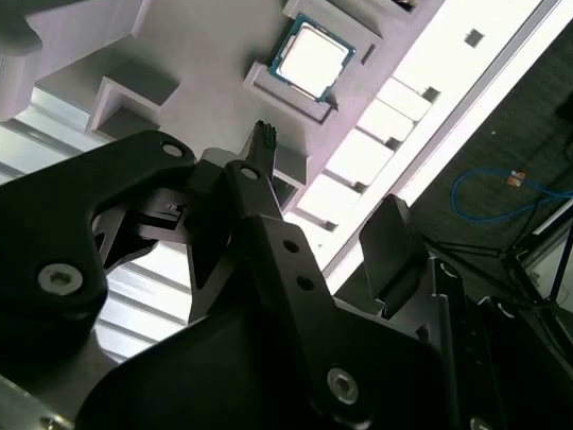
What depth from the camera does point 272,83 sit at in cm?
24.8

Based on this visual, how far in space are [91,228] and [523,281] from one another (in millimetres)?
1280

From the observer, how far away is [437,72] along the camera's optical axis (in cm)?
25.7

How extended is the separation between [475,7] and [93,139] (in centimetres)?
25.8

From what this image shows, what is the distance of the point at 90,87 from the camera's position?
10.47 inches

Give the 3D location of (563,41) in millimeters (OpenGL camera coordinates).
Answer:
(694, 433, -1017)

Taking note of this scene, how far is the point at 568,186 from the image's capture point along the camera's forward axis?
4.090ft

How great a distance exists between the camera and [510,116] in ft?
3.716

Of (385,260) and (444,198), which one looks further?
(444,198)

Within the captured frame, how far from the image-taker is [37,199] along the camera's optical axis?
0.078m

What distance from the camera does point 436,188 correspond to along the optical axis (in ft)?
4.166

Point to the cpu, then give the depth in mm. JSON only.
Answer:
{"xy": [312, 58], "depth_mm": 236}

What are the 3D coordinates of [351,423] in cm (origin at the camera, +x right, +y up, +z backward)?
(1.0, -3.1, -6.2)

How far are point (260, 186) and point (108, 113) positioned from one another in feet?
0.567

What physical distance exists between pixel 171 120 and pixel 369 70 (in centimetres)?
13.0

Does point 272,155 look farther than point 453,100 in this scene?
No

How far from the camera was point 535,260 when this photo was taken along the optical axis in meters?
1.238

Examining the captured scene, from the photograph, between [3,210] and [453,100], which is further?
[453,100]
